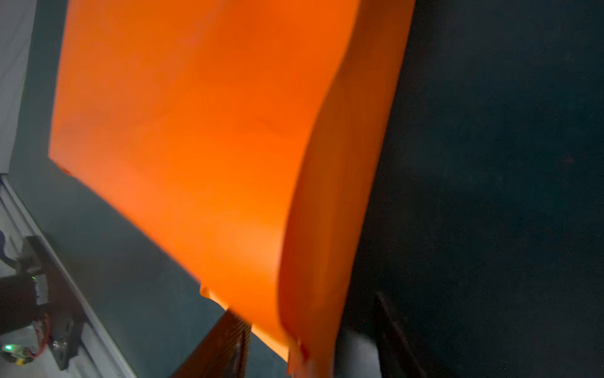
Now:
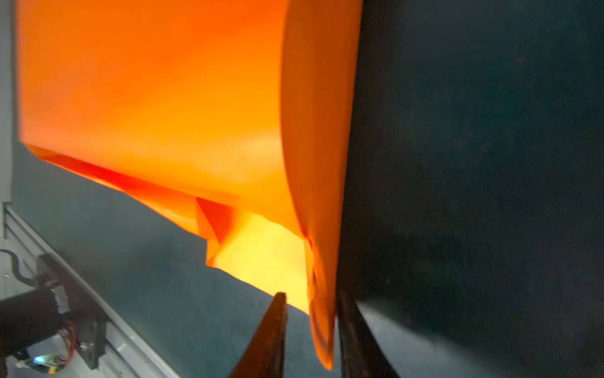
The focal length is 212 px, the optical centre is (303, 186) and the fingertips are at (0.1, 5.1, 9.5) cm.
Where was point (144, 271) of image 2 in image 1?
[132, 279]
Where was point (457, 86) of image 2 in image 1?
[496, 172]
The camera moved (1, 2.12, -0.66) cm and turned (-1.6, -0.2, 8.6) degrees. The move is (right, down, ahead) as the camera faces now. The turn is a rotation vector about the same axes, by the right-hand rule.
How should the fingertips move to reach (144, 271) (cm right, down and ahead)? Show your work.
Match in image 1: (132, 279)
Lens distortion: small
Corrected for the turn = (132, 279) rotated by (1.6, 0.2, -8.6) degrees = (151, 296)
Parallax in y = 296 − 271 = 25 px
Pixels from centre = 296 − 186 = 110 px
Depth = (focal length × move down − pixels from centre × move ahead) / parallax = (212 × 2.12 − 110 × (-0.66)) / 25 = (449.44 − (-72.6)) / 25 = 522.04 / 25 = 20.9 cm
Right of the camera ≈ -15.8 cm
Down from the camera ≈ 7.8 cm
Offset = (right, down, depth) − fingertips = (-15.8, 7.8, 20.9) − (0.1, 5.1, 9.5) = (-15.9, 2.7, 11.4) cm
Between the fingers? no
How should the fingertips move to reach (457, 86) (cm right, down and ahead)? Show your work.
Match in image 1: (496, 172)
Lens distortion: small, but non-square pixels can throw off triangulation
Depth by eye ≈ 9.4 cm
Right of the camera ≈ 6.8 cm
Down from the camera ≈ -4.1 cm
Offset = (right, down, depth) − fingertips = (6.8, -4.1, 9.4) − (0.1, 5.1, 9.5) = (6.7, -9.2, -0.1) cm
Between the fingers? no
